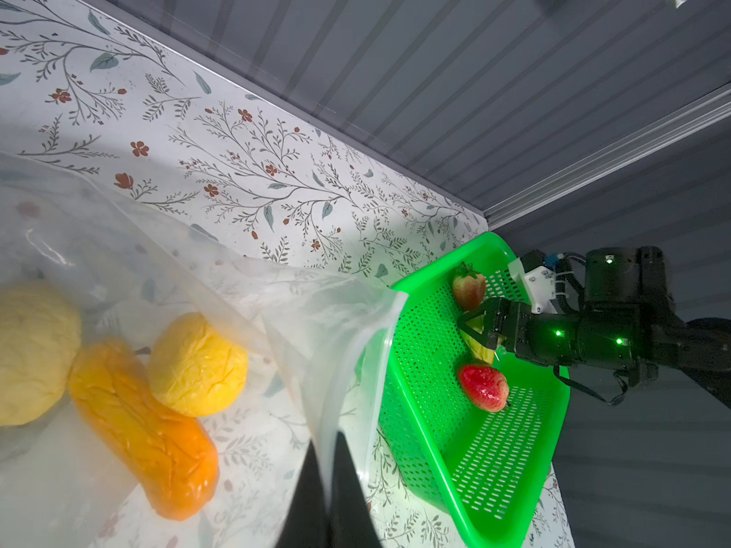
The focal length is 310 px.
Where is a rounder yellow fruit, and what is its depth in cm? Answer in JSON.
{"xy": [198, 366], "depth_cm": 18.1}
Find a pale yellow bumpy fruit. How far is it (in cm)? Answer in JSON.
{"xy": [7, 343], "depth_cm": 16.8}
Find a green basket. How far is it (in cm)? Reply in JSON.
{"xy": [473, 457], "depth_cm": 39.9}
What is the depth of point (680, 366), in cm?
28.0
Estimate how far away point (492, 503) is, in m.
0.330
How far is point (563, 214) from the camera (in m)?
0.677
